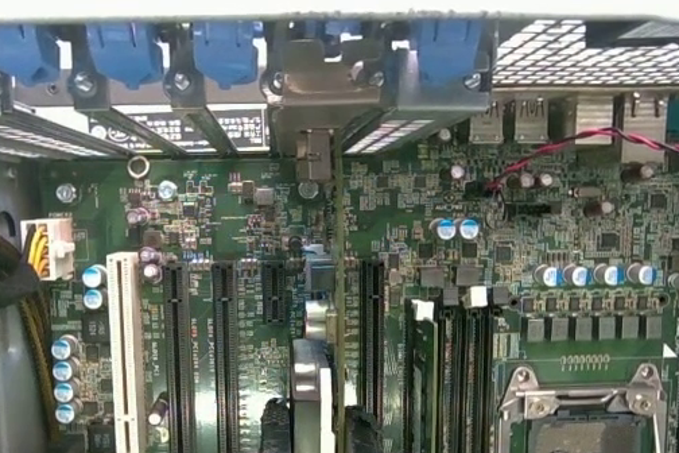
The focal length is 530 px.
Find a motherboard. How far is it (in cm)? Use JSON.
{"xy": [492, 197], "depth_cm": 22.2}
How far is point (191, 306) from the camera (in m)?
0.224
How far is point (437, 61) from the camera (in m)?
0.102
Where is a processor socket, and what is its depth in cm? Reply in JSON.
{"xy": [578, 441], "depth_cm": 23.3}
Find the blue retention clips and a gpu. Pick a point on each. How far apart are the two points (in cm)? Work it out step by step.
Blue retention clips: pixel (121, 54), depth ≈ 9.7 cm
Gpu: pixel (314, 401), depth ≈ 14.9 cm
Difference in the image plane ≈ 8.6 cm
Depth difference = 14.9 - 9.7 = 5.2 cm
Total distance = sqrt(difference in the image plane^2 + depth difference^2) = sqrt(8.6^2 + 5.2^2) = 10.0 cm
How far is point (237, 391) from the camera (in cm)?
22.8
